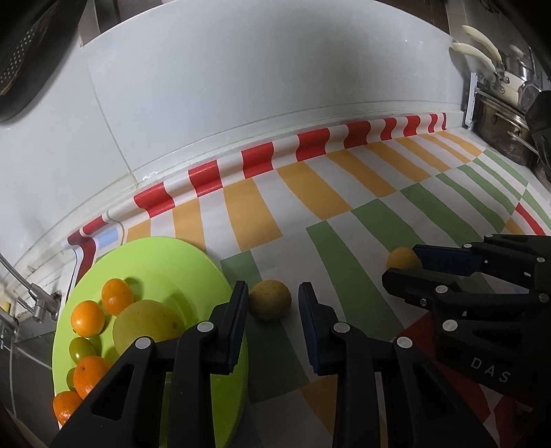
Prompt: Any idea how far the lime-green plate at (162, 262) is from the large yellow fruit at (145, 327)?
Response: roughly 8.2 cm

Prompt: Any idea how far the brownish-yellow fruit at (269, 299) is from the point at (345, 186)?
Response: roughly 15.4 cm

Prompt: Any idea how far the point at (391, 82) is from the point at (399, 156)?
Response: roughly 13.9 cm

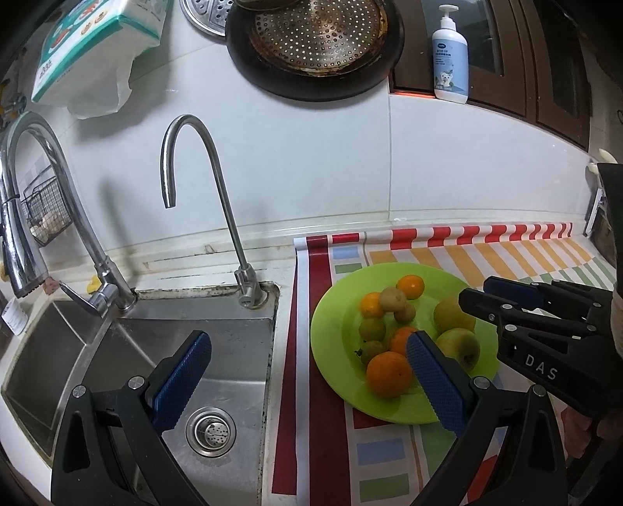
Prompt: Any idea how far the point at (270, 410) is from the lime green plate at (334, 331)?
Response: roughly 10.9 cm

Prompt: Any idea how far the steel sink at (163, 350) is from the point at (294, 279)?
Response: roughly 22.9 cm

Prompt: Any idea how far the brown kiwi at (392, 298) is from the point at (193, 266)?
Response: roughly 34.3 cm

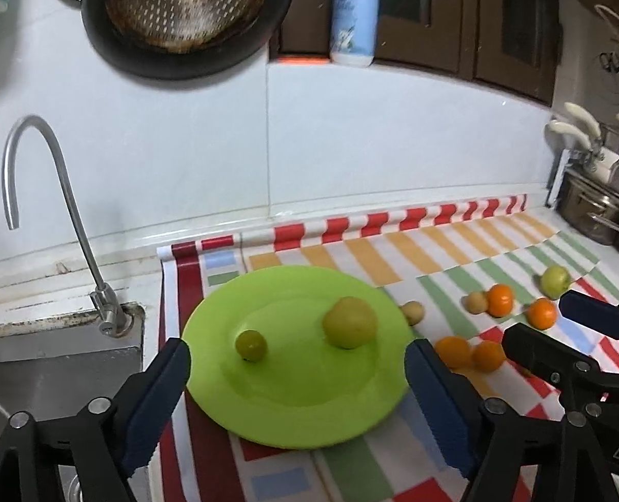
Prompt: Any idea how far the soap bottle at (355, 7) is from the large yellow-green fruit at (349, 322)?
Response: roughly 37.8 cm

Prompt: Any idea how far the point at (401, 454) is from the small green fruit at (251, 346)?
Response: roughly 16.2 cm

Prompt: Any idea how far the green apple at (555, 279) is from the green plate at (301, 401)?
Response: roughly 38.2 cm

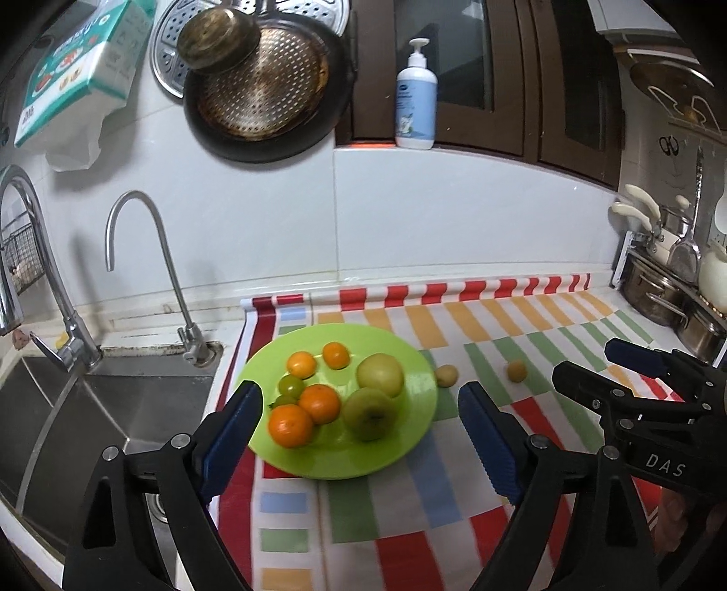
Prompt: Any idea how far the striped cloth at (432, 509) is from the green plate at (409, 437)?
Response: roughly 7.4 cm

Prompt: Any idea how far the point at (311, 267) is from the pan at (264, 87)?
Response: roughly 27.7 cm

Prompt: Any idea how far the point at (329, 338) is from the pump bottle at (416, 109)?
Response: roughly 35.1 cm

